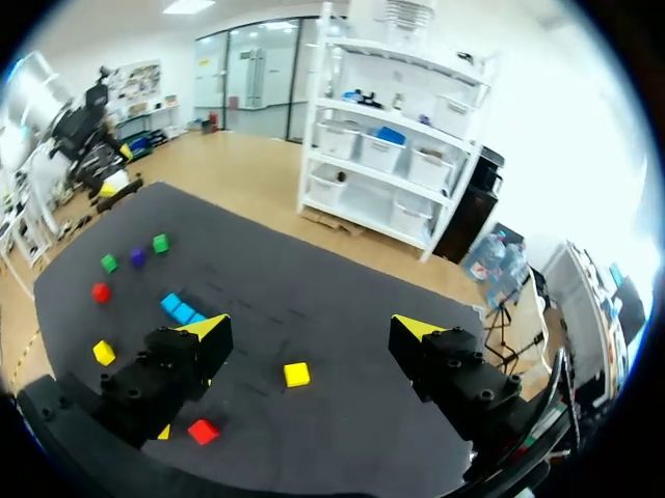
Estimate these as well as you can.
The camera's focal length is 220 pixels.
**Question:** If you stretched a string from point (169, 234) straight to point (213, 79), how long would it be? Round it. Say it as you would aloud.
**Answer:** Four hundred thirty-three centimetres.

**Question:** depth check: point (303, 118) beyond point (169, 234)? Reply YES or NO.
**Answer:** YES.

**Question:** Guess how far point (213, 79) is from the lens. Round it. Say it as you would aloud.
**Answer:** Three hundred two centimetres.

**Question:** Of point (175, 155) and point (424, 101), which lies nearer to the camera?
**Answer:** Point (424, 101).

**Question:** Which is closer to the camera if you compare point (299, 78) and point (157, 225)?
**Answer:** Point (157, 225).

